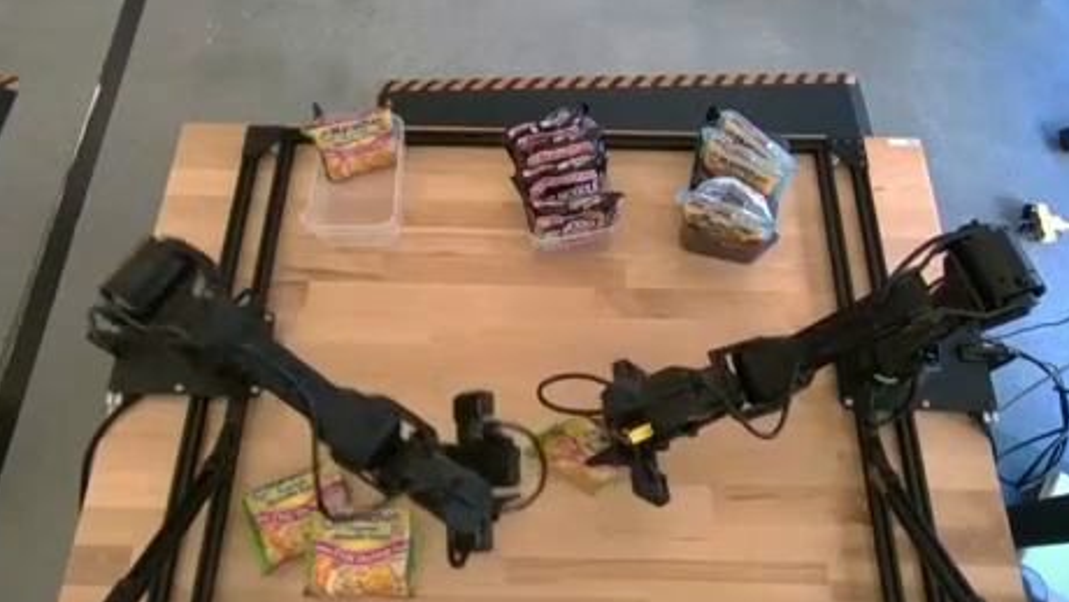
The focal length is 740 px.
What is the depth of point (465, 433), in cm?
87.4
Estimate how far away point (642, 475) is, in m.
0.83
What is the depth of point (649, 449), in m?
0.87
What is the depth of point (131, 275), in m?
0.67
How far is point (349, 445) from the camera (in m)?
0.72
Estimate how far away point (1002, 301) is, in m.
0.68
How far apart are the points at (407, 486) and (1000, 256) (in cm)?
60.3
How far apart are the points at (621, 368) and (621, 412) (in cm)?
10.9
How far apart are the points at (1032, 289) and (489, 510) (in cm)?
59.4
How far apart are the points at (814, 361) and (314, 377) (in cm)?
50.0
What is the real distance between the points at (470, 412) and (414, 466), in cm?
14.4
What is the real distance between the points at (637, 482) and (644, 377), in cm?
15.8
